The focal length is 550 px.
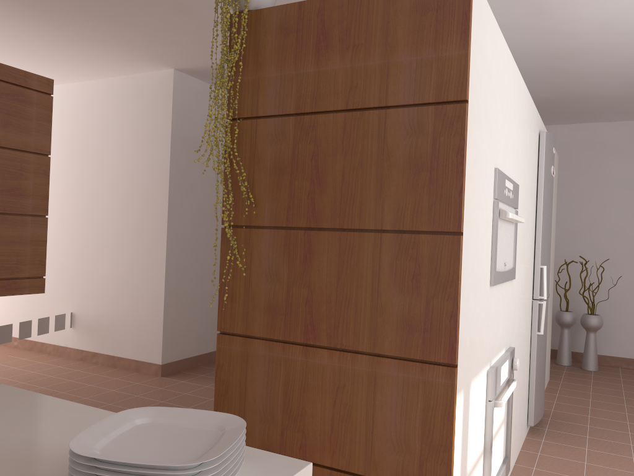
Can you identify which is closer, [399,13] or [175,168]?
[399,13]

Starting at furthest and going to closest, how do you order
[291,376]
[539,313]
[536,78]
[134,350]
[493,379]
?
[134,350] → [536,78] → [539,313] → [493,379] → [291,376]

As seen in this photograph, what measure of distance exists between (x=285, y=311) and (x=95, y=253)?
343 cm

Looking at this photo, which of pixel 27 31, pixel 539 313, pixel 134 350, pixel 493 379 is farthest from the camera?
pixel 134 350

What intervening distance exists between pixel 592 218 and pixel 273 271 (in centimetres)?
483

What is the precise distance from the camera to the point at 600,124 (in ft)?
18.7

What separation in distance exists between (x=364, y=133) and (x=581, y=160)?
15.7 ft

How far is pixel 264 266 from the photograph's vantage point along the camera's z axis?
1.98 meters

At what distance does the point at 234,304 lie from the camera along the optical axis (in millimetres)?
2035

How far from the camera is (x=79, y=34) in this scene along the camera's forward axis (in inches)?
148

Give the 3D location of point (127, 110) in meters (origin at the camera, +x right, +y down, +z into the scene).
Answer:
(-1.61, -1.09, 4.68)

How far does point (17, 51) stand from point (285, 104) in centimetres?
326

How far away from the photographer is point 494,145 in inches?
82.2

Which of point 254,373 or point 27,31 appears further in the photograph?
point 27,31

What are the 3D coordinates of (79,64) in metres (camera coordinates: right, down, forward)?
(-1.92, -1.40, 4.43)

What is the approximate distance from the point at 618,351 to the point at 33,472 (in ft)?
19.5

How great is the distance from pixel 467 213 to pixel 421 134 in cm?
29

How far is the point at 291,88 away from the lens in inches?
76.4

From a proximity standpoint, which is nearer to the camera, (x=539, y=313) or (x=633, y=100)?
(x=539, y=313)

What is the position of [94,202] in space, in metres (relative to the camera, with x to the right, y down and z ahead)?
(-1.96, -0.31, 4.85)

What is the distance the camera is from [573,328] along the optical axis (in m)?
5.78

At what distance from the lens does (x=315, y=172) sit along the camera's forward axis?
6.20 feet

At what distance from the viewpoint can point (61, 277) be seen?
16.5ft
